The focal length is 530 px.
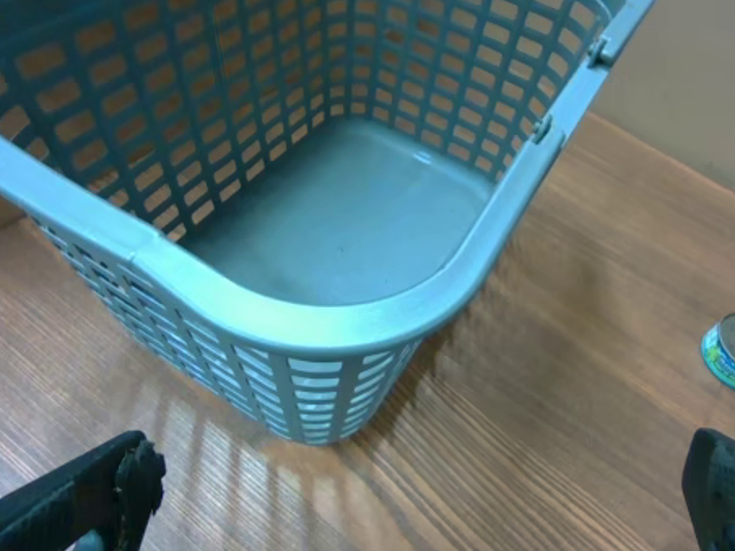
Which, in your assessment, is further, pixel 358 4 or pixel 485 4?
pixel 358 4

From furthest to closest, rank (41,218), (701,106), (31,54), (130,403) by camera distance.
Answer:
1. (701,106)
2. (130,403)
3. (31,54)
4. (41,218)

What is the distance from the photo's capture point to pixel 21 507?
7.2cm

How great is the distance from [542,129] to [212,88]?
0.296 metres

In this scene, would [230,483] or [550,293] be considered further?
[550,293]

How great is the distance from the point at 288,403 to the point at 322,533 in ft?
0.511

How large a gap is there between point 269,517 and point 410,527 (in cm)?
10.6

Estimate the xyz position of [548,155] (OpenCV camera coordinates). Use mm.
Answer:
(85, -56, 238)

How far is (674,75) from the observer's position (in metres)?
0.651

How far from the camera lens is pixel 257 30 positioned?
0.455 meters

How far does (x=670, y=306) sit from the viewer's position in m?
0.543

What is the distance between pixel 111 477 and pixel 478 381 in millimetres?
420

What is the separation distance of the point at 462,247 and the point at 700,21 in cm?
61.7

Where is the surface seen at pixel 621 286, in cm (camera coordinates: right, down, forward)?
(28.1, 1.3, 55.6)

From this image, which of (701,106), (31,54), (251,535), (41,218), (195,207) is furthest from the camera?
(701,106)

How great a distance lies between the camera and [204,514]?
0.401 metres

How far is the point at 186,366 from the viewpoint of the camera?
39.1 cm

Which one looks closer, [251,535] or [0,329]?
[251,535]

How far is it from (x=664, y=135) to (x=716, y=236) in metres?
0.173

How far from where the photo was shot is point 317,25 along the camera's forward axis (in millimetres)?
519

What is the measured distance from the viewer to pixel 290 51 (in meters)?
0.503

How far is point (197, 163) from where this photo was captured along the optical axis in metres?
0.480

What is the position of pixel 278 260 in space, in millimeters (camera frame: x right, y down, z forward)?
(-81, -14, 504)
